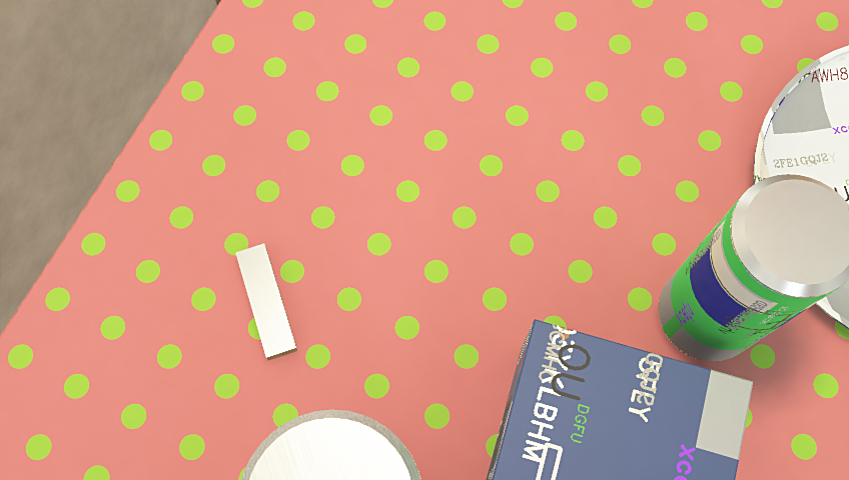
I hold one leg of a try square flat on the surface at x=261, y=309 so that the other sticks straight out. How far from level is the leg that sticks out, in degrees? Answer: Approximately 90 deg.
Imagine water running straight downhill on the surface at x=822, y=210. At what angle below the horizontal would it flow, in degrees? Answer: Approximately 0 deg.
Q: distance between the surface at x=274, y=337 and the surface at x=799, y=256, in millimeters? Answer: Approximately 260 millimetres.
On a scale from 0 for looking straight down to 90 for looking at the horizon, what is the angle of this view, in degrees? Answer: Approximately 19 deg.
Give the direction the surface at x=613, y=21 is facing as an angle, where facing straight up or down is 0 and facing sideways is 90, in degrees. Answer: Approximately 0 deg.
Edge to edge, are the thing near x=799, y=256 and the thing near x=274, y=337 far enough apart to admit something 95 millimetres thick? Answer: Yes.
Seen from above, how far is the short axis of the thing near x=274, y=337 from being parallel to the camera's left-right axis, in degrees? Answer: Approximately 20 deg.
